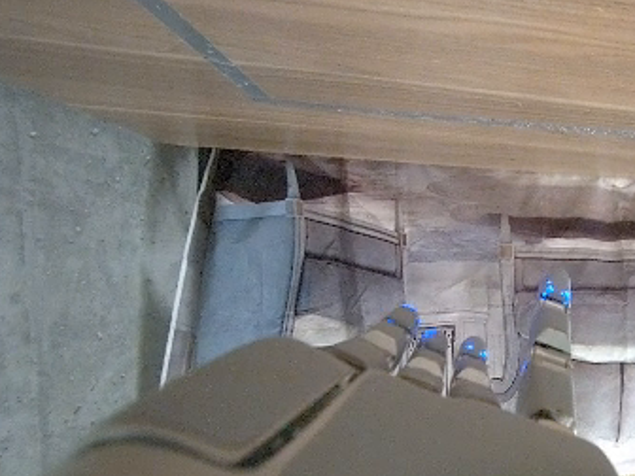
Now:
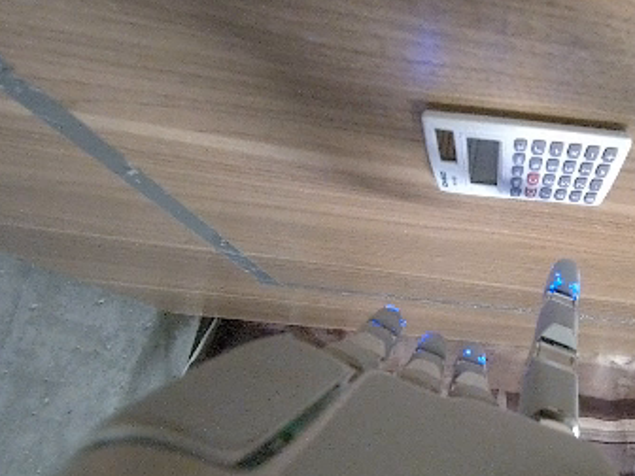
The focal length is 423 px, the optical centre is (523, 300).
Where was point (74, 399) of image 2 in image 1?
[102, 229]
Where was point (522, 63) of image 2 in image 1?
out of view
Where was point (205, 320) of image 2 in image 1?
[202, 150]
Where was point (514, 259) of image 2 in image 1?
[514, 58]
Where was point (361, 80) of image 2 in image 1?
out of view
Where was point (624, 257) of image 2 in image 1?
[628, 50]
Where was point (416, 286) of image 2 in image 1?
[414, 98]
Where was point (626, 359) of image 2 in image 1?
[626, 182]
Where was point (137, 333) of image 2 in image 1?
[140, 166]
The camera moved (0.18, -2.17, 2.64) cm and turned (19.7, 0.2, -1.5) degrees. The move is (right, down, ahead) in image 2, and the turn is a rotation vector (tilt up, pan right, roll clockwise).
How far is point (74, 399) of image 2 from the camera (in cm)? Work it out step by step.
In image 1: (102, 229)
Lens distortion: small, but non-square pixels can throw off triangulation
Depth ≈ 49.9 cm
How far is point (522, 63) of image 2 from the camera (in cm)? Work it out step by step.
In image 1: out of view, so can't triangulate
Depth ≈ 14.0 cm
